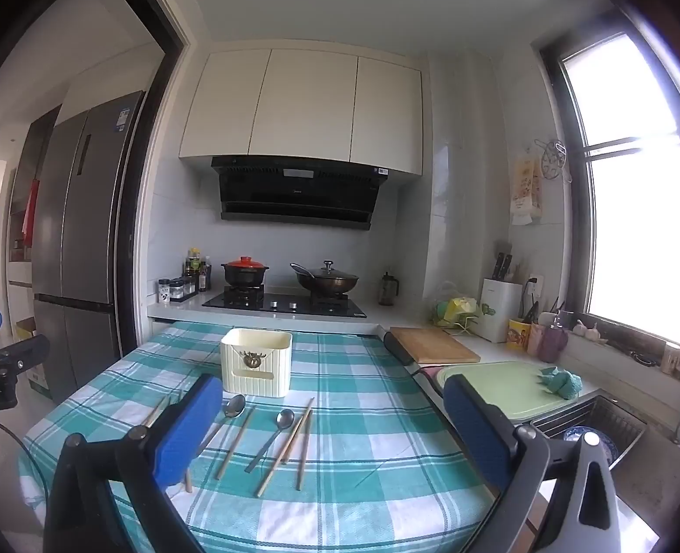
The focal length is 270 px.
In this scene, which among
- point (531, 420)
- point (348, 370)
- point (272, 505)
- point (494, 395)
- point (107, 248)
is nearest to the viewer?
point (272, 505)

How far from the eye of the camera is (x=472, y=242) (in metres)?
1.127

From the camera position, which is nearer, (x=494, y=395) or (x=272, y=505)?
(x=272, y=505)

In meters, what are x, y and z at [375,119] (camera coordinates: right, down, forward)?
(0.188, -0.814, 1.218)

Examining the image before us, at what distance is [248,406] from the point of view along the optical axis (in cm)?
50.6

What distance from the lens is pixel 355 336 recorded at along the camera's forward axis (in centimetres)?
108.5

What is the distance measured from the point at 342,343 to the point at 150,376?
2.211ft

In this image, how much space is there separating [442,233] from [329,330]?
687mm

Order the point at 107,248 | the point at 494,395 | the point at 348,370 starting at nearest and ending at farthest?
the point at 494,395 < the point at 348,370 < the point at 107,248

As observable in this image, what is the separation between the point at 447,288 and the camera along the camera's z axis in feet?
3.814

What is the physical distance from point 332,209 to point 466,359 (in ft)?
3.519

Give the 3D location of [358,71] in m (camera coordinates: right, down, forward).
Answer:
(0.112, -1.143, 1.176)

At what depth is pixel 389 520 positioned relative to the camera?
0.246 meters

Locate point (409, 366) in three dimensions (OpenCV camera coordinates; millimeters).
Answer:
(205, 258, 735)

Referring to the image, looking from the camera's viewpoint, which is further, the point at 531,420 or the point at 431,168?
the point at 431,168

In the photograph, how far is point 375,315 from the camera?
1250mm

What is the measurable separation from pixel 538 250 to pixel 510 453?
1118mm

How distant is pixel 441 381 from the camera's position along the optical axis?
556 millimetres

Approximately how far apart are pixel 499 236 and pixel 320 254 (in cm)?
101.4

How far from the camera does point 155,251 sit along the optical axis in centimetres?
101.3

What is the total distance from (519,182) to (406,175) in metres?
0.594

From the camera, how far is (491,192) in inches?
40.91

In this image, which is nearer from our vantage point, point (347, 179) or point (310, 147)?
point (310, 147)
